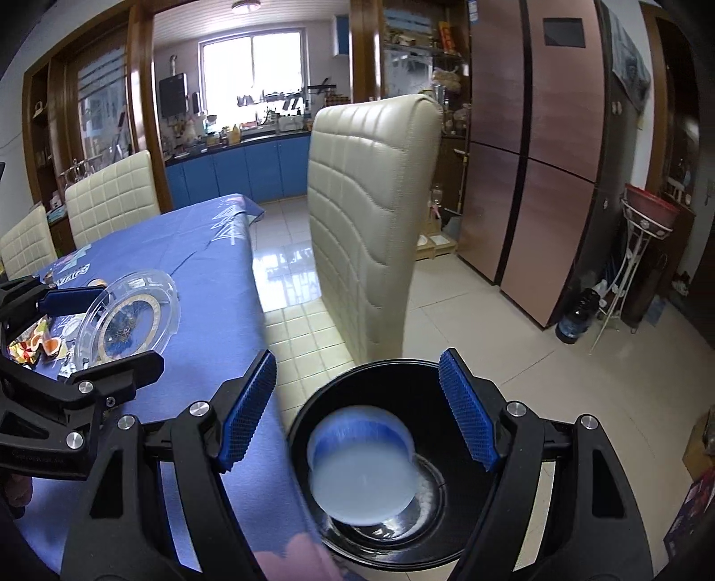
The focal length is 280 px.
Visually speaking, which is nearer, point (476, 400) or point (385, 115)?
point (476, 400)

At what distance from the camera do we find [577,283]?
1068 millimetres

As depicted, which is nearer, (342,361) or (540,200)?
(342,361)

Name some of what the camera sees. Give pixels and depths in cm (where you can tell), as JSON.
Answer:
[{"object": "black trash bin", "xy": [426, 410], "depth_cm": 32.8}, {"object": "blue paper cup", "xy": [362, 465]}]

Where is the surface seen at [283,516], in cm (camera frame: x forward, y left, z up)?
(11.9, 4.4, -13.8)

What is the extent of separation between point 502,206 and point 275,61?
10.696 feet

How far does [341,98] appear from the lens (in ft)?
9.68

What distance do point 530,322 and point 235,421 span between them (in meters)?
1.56

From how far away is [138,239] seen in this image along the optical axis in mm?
464

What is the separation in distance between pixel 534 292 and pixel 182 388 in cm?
149.1

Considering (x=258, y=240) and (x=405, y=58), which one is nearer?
(x=405, y=58)

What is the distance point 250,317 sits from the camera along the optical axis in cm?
27.5

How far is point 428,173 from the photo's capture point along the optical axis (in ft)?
0.86

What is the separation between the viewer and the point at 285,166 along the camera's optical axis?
287.0 centimetres

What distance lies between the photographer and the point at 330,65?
272.1cm

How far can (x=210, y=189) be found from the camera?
8.846ft

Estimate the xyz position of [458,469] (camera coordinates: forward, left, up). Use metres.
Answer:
(0.327, -0.152, -0.275)

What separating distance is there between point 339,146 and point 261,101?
3.19 m
